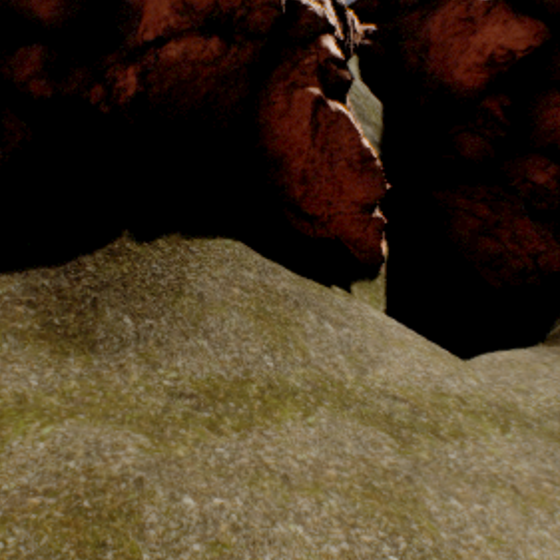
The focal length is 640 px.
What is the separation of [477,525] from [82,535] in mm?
4097

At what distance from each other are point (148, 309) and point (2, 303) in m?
1.90

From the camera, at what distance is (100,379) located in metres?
7.68

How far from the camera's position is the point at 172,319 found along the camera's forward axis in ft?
28.5

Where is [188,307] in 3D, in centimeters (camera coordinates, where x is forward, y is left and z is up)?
(891, 131, -38)

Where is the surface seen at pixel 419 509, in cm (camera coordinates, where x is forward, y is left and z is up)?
(679, -144, -240)

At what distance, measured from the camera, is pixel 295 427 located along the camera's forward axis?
24.6ft

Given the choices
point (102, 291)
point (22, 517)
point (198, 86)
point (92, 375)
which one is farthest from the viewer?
point (198, 86)

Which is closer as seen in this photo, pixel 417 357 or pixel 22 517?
pixel 22 517

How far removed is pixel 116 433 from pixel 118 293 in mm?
2554

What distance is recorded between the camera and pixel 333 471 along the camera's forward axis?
6939 millimetres

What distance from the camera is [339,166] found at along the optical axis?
11485 mm

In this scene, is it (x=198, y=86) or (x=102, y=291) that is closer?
(x=102, y=291)

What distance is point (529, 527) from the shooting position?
7262mm

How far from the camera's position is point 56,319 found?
827 centimetres

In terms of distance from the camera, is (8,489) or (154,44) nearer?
(8,489)

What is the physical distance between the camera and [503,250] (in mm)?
14329

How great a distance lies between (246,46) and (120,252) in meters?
4.46

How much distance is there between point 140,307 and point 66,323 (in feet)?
3.26

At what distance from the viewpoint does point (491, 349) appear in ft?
40.9

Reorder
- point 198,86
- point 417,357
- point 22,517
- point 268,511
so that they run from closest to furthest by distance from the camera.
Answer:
point 22,517, point 268,511, point 417,357, point 198,86

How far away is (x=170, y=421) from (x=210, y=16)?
708 cm

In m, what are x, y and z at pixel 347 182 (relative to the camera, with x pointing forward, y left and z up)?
(11.56, -1.19, 1.77)
